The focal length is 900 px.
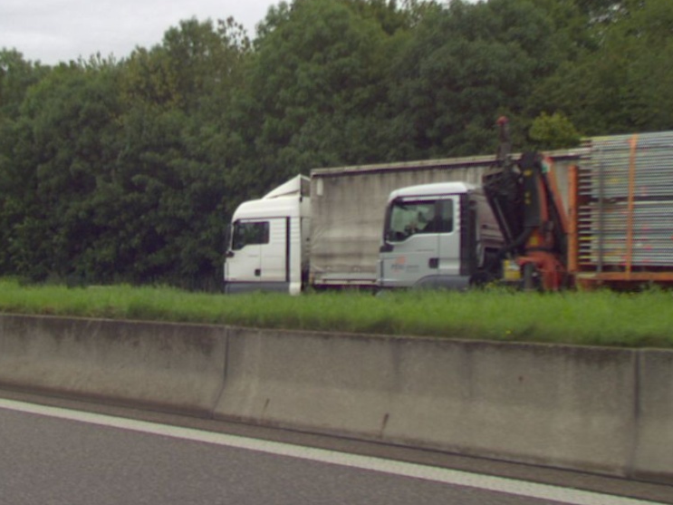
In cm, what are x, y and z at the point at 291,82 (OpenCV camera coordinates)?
(-244, -849, 4661)

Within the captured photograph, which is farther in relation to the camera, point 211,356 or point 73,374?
point 73,374

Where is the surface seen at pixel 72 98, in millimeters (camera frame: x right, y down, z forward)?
(-16124, -9170, 53273)

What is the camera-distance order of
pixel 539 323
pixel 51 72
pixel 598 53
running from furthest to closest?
pixel 51 72 > pixel 598 53 > pixel 539 323

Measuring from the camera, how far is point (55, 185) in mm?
52586

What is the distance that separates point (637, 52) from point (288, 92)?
50.9ft

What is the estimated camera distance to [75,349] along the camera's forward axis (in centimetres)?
925

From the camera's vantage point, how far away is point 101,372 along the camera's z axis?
29.5ft

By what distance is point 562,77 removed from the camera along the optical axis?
41.7 metres

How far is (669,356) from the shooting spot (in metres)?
6.24

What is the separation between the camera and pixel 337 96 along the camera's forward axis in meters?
47.6

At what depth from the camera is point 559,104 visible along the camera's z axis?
129 ft

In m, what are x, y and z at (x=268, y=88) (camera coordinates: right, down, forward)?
(-3.48, -7.91, 44.82)

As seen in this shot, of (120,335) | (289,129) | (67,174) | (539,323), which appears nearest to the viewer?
(539,323)

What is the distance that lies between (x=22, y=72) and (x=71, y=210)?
16.0 meters

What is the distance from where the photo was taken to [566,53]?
44164mm

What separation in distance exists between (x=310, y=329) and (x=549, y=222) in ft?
27.6

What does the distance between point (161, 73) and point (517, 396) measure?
48.0 m

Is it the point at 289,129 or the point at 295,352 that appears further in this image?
the point at 289,129

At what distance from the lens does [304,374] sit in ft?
25.3

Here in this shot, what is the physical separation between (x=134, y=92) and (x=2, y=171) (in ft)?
32.0

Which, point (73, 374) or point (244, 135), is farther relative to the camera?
point (244, 135)

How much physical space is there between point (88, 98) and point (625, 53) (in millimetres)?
29384
